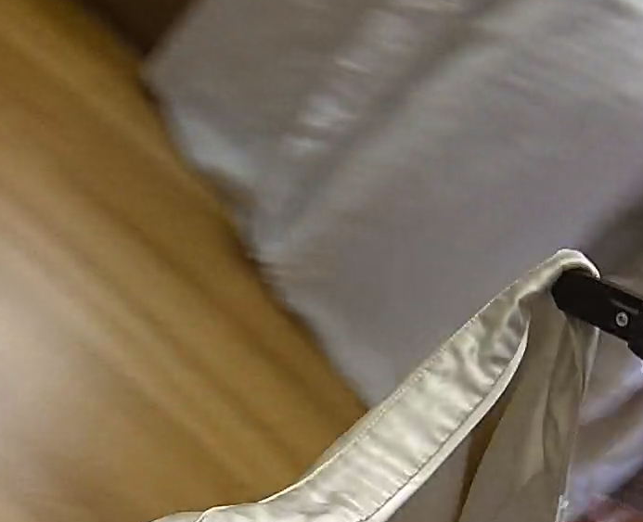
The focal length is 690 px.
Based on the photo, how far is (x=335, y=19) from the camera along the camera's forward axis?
1.643 ft

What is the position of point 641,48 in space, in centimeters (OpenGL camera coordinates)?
(22.3, 15.2, -43.0)

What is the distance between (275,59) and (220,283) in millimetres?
179

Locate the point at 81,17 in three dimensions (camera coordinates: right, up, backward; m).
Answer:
(-0.193, 0.217, -0.551)

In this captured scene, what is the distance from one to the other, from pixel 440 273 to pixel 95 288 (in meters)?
0.247

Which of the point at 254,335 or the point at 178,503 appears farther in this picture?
the point at 254,335

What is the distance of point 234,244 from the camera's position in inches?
20.07

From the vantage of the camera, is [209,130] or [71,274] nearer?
[71,274]

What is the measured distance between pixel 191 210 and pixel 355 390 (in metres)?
0.177

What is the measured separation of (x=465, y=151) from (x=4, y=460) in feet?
1.164

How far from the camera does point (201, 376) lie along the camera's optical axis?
0.412 m

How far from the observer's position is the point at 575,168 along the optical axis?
0.464 meters

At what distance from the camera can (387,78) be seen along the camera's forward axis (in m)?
0.491

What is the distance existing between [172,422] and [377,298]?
0.664ft

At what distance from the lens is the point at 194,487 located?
361 mm

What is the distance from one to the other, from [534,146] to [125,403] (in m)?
0.318

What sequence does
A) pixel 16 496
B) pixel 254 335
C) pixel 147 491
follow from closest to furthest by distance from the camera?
pixel 16 496, pixel 147 491, pixel 254 335

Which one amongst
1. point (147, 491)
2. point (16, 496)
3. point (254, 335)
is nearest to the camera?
point (16, 496)

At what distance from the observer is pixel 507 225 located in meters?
0.485

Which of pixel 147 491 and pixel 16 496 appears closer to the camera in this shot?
pixel 16 496

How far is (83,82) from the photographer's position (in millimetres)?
501

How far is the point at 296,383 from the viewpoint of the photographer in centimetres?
46.8

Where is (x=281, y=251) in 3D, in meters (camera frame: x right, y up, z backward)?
(-0.030, 0.007, -0.523)
